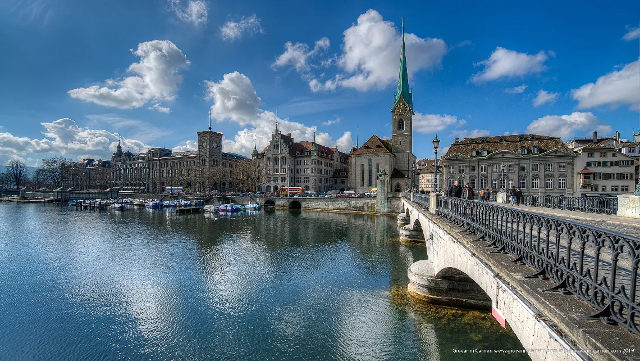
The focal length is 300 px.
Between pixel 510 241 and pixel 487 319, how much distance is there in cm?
760

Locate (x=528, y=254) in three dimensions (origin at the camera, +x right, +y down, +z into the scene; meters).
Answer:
(3.84, 1.36, 5.46)

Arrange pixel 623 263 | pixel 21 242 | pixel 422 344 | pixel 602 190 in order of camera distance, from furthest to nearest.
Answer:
pixel 602 190 → pixel 21 242 → pixel 422 344 → pixel 623 263

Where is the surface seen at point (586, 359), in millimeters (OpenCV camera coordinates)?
(2944, 1970, 3277)

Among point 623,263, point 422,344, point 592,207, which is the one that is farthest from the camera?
point 592,207

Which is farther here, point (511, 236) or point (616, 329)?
point (511, 236)

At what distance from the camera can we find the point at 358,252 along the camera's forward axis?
981 inches

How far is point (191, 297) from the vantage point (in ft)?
50.6

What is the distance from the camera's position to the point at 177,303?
48.0 feet

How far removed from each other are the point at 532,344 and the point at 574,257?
9.00 ft

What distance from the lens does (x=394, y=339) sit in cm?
1101

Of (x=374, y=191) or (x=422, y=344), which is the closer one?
(x=422, y=344)

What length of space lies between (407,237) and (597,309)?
25.1m

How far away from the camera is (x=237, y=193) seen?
75688mm

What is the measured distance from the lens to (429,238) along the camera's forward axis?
14.8 m

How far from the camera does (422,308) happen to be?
1308 centimetres

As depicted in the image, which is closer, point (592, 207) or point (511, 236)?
point (511, 236)

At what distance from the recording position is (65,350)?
10.8 m

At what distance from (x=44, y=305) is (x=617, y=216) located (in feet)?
89.8

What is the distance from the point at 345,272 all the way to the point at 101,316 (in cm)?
1288

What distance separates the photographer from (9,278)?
18.5 meters

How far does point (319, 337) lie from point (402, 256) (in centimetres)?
1311

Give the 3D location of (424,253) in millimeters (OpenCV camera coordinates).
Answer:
(8270, 5742, 23422)
